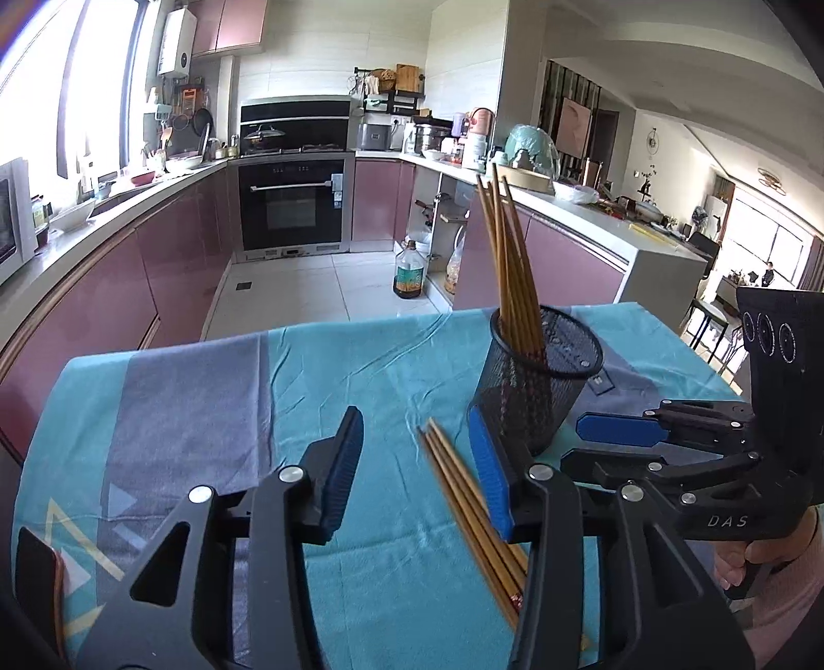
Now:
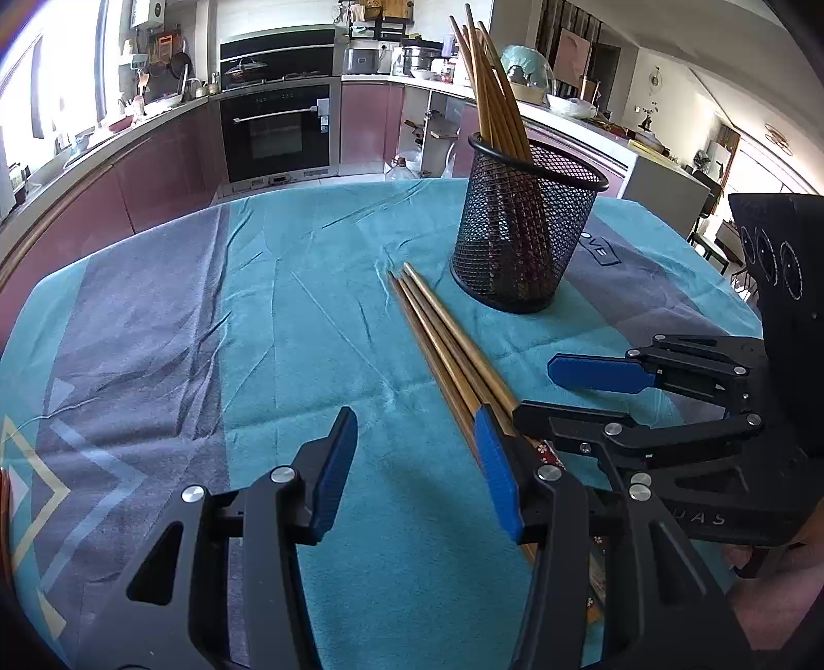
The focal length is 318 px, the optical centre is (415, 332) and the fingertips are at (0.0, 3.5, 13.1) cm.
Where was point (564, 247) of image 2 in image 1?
[562, 408]
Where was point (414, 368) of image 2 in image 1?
[440, 513]
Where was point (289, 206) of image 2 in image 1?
[324, 344]
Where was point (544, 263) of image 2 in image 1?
[545, 417]
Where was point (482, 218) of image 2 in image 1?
[497, 382]
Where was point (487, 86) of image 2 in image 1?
[508, 262]
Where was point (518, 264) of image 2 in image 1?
[523, 423]
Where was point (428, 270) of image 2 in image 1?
[449, 422]
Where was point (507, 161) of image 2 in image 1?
[524, 362]
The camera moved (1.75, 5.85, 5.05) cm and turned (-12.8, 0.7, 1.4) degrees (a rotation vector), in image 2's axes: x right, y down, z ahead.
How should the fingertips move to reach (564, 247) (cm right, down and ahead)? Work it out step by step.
Same point in image 1: (562, 408)
Lens distortion: too large to triangulate
Estimated depth ≈ 17.1 cm
Right of the camera ≈ 8.9 cm
Down from the camera ≈ -5.1 cm
From the fingertips = (right, down, depth) - fingertips = (8.9, -5.1, 17.1) - (0.0, 3.5, 13.1) = (8.9, -8.6, 4.0) cm
If I closed now, would that point be between the fingertips? no
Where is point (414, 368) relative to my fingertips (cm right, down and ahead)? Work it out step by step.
Same point in image 1: (440, 513)
Lens distortion: too large to triangulate
Estimated depth ≈ 16.1 cm
Right of the camera = (x - centre x) * depth / focal length = (414 - 415) * 16.1 / 318 = -0.1 cm
Down from the camera = (y - centre y) * depth / focal length = (368 - 332) * 16.1 / 318 = 1.8 cm
From the fingertips = (right, down, depth) - fingertips = (-0.1, 1.8, 16.1) - (0.0, 3.5, 13.1) = (-0.1, -1.7, 3.0) cm
If I closed now, would that point be between the fingertips? no
